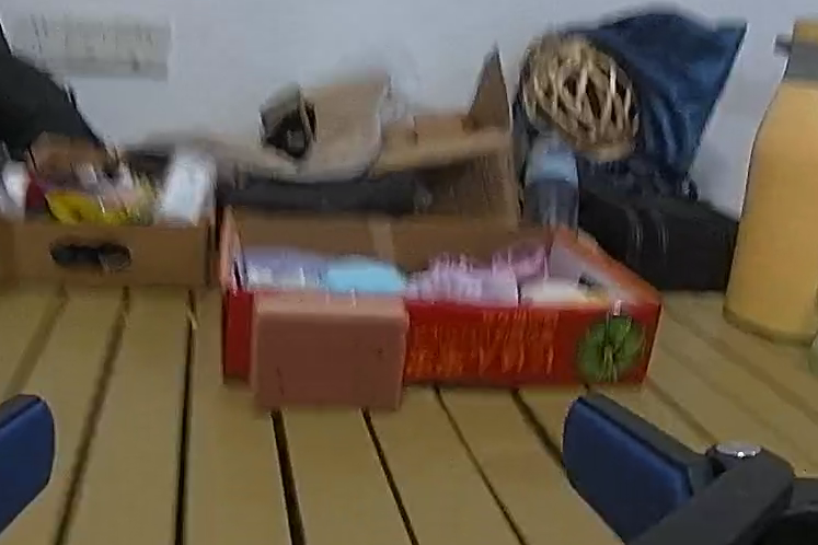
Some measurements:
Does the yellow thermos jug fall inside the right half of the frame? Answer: Yes
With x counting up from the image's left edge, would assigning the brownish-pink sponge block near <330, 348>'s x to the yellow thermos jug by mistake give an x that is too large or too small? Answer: Too small
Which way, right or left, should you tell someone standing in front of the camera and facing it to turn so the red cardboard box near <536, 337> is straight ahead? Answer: Left
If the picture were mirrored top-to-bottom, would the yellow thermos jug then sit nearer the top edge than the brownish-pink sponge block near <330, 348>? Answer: No
